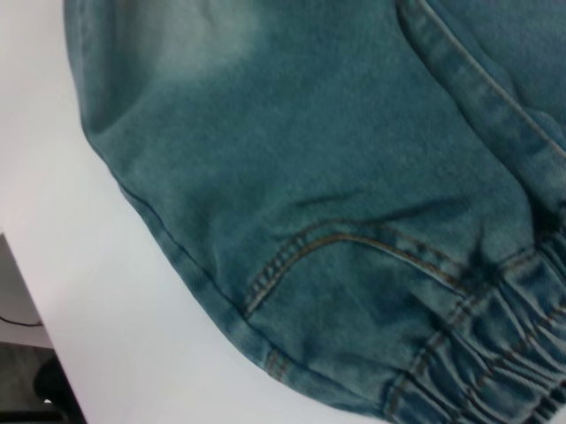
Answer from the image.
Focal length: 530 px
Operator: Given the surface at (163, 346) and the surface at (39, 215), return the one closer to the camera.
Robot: surface at (163, 346)
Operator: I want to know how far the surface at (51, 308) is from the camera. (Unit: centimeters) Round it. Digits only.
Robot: 32
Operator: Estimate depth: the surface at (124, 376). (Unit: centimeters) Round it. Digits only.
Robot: 29
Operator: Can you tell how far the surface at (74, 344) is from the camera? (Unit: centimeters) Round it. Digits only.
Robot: 30
